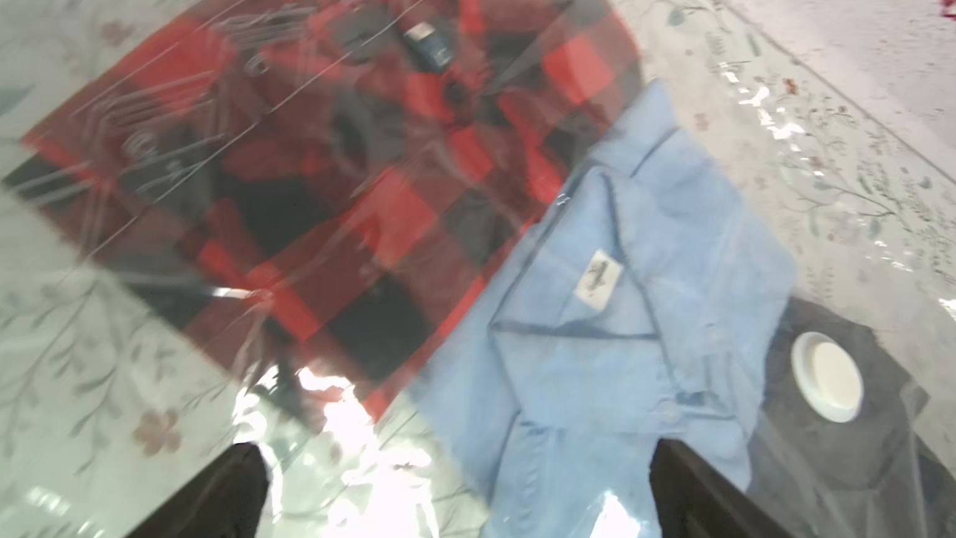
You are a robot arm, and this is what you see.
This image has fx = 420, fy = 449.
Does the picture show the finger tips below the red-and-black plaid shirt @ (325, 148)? yes
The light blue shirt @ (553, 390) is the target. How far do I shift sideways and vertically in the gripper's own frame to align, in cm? right: 4.9, down: 9.8
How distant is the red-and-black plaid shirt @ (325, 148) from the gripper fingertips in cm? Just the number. 17.4
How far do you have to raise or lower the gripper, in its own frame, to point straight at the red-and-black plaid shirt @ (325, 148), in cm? up: 2.2
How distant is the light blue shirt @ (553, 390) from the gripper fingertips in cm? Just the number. 15.6
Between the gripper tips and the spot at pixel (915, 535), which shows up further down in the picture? the spot at pixel (915, 535)
